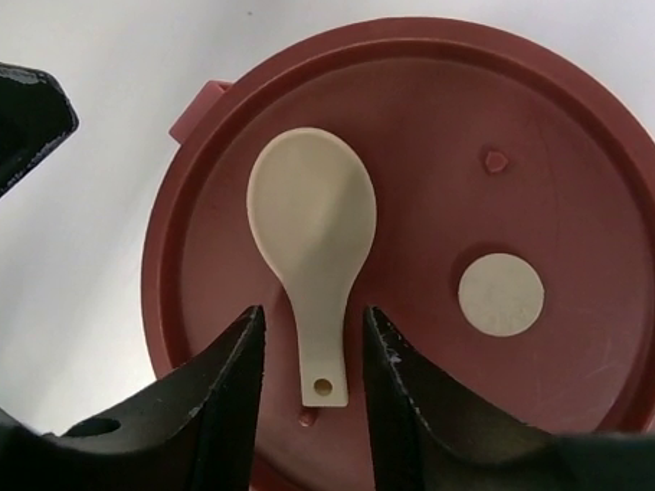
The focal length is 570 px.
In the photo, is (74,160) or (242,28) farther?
(74,160)

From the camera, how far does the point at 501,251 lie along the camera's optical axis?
0.148m

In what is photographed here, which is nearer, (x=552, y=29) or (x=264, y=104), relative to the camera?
(x=264, y=104)

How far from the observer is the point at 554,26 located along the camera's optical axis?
287 mm

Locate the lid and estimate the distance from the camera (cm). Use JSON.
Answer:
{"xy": [554, 173], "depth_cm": 14.4}

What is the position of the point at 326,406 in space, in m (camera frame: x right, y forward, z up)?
(0.000, 0.161, -0.046)

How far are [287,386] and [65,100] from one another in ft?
0.319

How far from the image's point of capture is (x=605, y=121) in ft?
0.439

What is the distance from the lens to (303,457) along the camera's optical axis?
0.164 m

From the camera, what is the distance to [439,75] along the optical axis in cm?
14.7

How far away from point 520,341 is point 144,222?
255 millimetres

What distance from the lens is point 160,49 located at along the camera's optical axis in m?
0.330

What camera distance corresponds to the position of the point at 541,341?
0.146m

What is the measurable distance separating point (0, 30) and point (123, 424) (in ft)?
1.210

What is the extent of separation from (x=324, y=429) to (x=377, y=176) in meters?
0.073

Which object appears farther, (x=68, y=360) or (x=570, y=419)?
(x=68, y=360)

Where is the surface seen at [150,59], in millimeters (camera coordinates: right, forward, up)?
(-106, 332, 111)

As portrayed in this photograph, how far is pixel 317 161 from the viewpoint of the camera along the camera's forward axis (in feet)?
0.471
